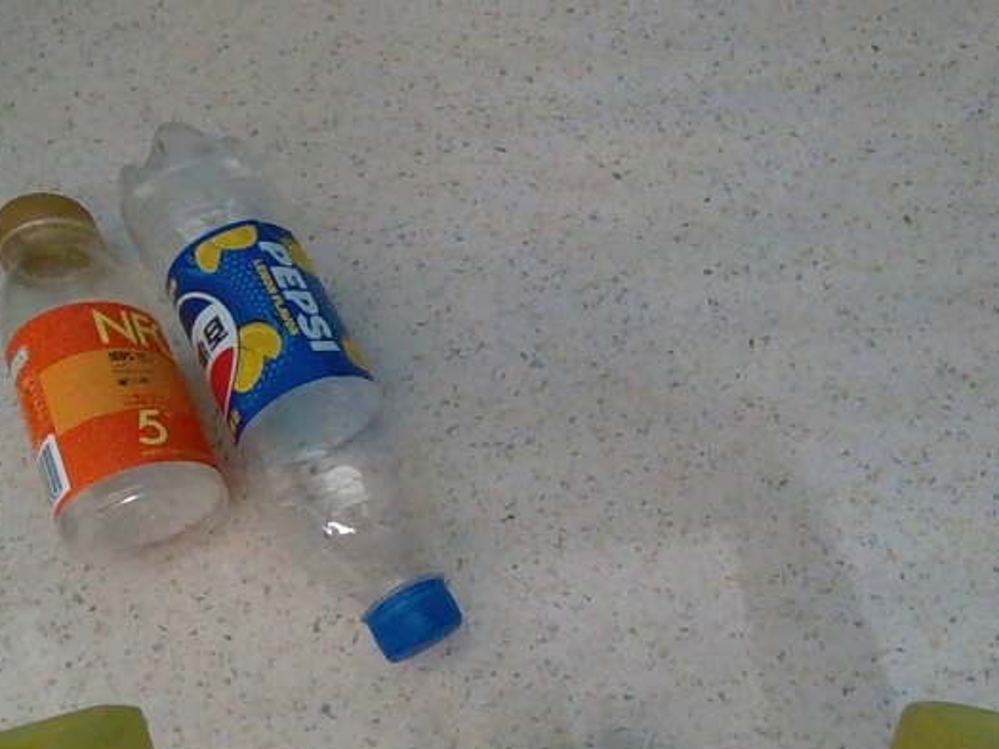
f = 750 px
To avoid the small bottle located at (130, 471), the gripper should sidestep right.
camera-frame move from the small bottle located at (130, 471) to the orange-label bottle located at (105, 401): 14 mm left, 25 mm up and 9 mm forward
